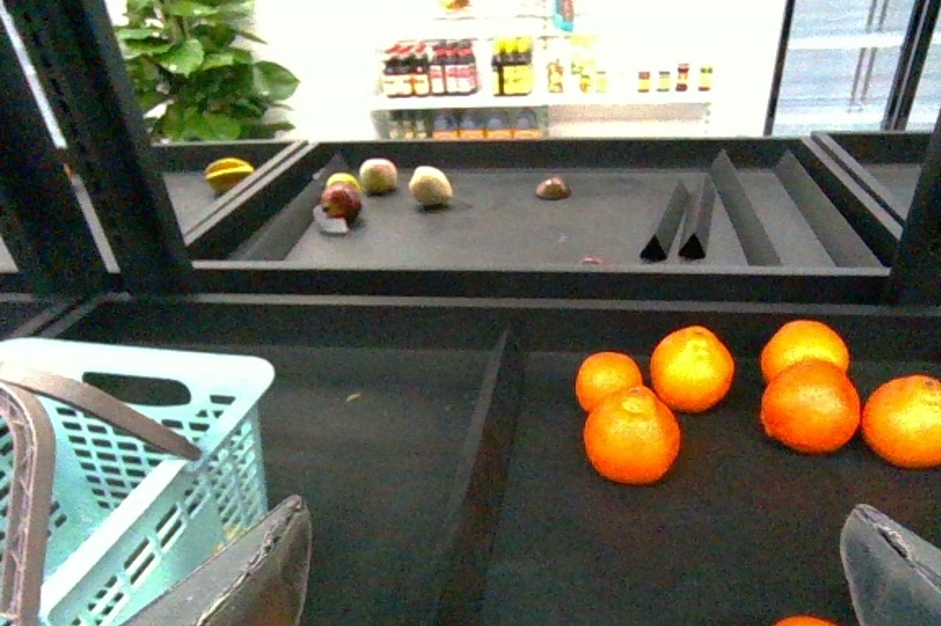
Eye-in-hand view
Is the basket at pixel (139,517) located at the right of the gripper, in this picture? No
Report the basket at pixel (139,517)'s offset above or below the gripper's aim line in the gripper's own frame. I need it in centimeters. 20.2cm down
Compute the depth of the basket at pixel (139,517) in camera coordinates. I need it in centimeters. 39.6cm
